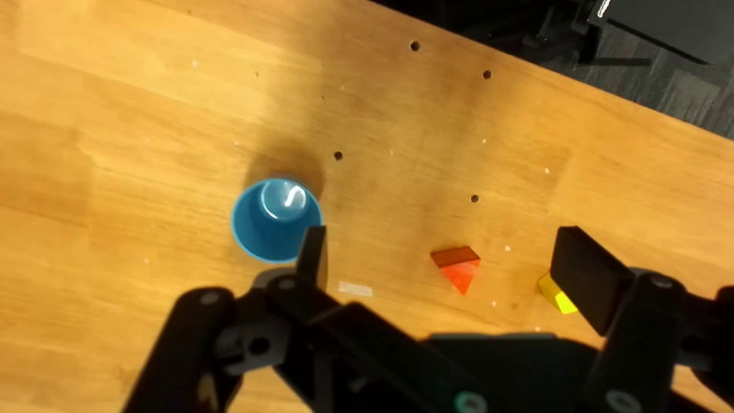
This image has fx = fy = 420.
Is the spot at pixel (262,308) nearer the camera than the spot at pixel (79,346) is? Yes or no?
Yes
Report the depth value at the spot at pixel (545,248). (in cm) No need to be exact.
51 centimetres
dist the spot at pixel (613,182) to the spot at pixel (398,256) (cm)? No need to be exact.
27 centimetres
